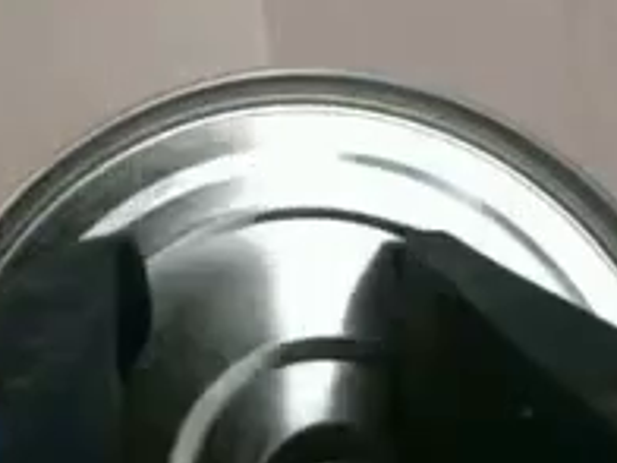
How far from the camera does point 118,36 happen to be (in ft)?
0.41

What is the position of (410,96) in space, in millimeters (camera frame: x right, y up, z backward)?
(10, 15, -112)

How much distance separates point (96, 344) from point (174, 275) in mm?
17

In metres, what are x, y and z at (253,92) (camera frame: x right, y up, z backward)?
(-0.006, 0.015, -0.108)

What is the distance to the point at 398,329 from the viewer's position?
108 mm

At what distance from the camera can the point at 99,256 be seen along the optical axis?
9.7 centimetres

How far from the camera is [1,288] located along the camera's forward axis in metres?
0.10

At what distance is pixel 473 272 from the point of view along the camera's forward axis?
9.9 centimetres

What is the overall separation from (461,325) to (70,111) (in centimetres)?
5.7

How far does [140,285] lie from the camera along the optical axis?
9.7 centimetres

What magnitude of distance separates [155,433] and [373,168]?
0.03 m

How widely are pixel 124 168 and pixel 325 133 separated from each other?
21 millimetres

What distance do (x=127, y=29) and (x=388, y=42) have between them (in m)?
0.03

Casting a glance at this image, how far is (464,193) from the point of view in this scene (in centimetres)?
10.9

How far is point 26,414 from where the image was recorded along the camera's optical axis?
6.8 centimetres

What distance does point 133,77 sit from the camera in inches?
4.93

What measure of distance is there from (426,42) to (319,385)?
0.05m

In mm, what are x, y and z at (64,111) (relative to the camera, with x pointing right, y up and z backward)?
(-30, 15, -124)
